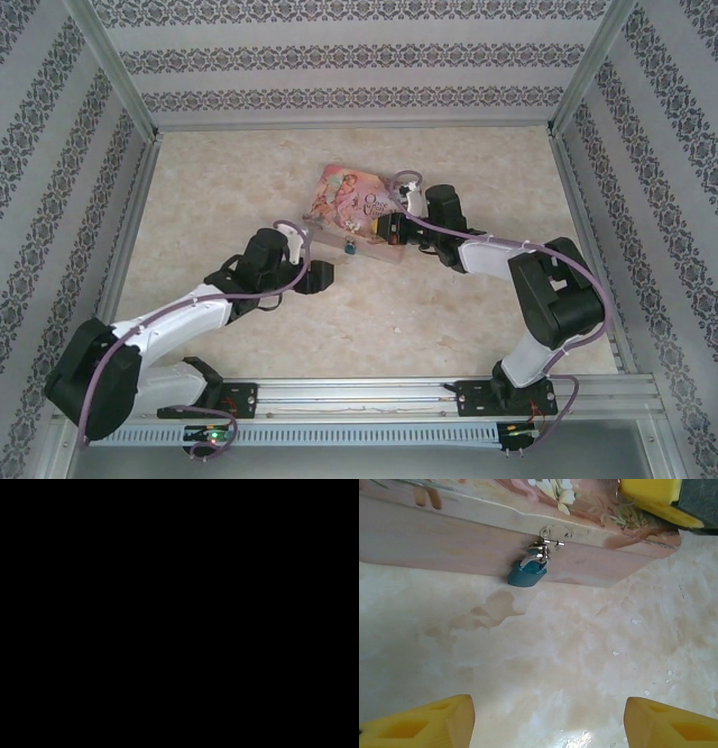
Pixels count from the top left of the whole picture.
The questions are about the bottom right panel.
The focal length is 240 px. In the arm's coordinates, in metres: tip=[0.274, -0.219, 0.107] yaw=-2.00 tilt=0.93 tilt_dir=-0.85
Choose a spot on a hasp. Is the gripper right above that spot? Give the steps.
Hasp: at (555, 535)
Where the gripper would land: (486, 709)
Error right in the picture ≈ 0.012 m
Error up in the picture ≈ 0.102 m
Picture right, in the arm's axes = (cos(yaw), sin(yaw)) = (cos(-2.00), sin(-2.00)) = (-0.416, -0.909)
Picture up, in the arm's axes = (-sin(yaw), cos(yaw)) = (0.909, -0.416)
Move = error right · picture right + error up · picture up = 0.012 · (-0.416, -0.909) + 0.102 · (0.909, -0.416) = (0.088, -0.053) m
Goal = tip + move = (0.274, -0.219) + (0.088, -0.053) = (0.362, -0.272) m
Length of the move = √(0.088² + (-0.053)²) = 0.103 m
Lined up (within 0.02 m)? 0.103 ≥ 0.02, so no
